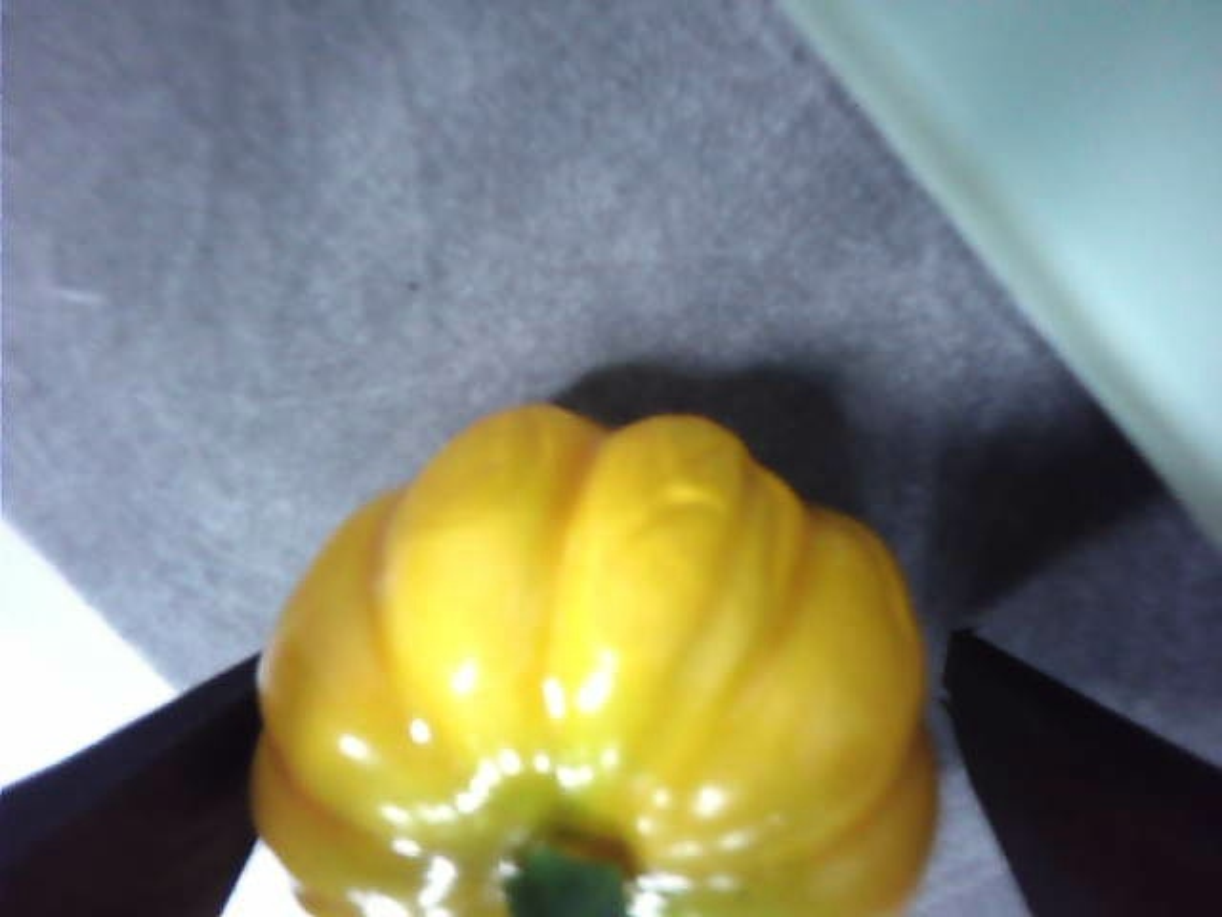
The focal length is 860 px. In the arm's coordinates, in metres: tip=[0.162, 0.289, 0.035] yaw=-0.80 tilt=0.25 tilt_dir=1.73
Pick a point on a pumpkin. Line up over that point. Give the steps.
Pumpkin: pixel (602, 652)
Going straight down, the gripper lands at: (633, 662)
Error right in the picture ~ 0.005 m (measured in the arm's xy plane; from this camera angle, the point appears left of the landing spot)
Error up in the picture ~ 0.021 m
Picture right, in the arm's axes = (cos(yaw), sin(yaw)) = (cos(-0.80), sin(-0.80)) = (0.697, -0.717)
Picture up, in the arm's axes = (-sin(yaw), cos(yaw)) = (0.717, 0.697)
Move = error right * picture right + error up * picture up = 0.005 * (0.697, -0.717) + 0.021 * (0.717, 0.697) = (0.019, 0.011) m
Target = tip + move = (0.162, 0.289) + (0.019, 0.011) = (0.181, 0.300) m
Length of the move = sqrt(0.019**2 + 0.011**2) = 0.022 m
Lined up already (within 0.02 m)? 0.022 >= 0.02, so no
